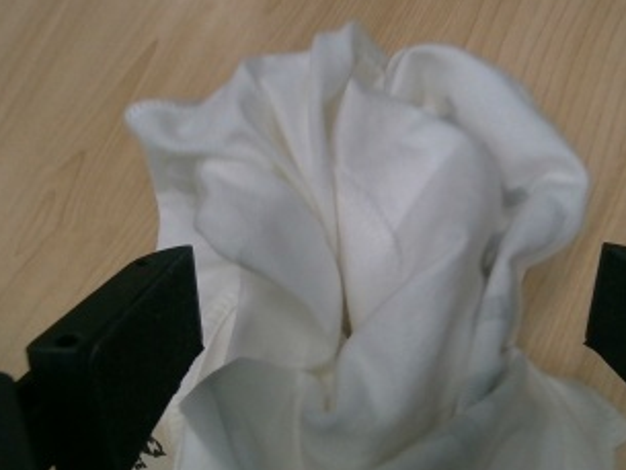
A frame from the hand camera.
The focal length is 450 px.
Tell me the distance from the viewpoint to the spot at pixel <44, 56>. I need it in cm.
approximately 27.0 centimeters
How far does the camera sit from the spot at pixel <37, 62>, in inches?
approximately 10.6 inches
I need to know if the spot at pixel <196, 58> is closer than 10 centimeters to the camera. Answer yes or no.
no
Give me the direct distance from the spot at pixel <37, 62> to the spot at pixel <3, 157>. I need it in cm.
approximately 6.0 centimeters
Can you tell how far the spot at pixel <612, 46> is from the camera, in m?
approximately 0.171 meters
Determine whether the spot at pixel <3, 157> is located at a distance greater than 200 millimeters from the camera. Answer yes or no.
yes
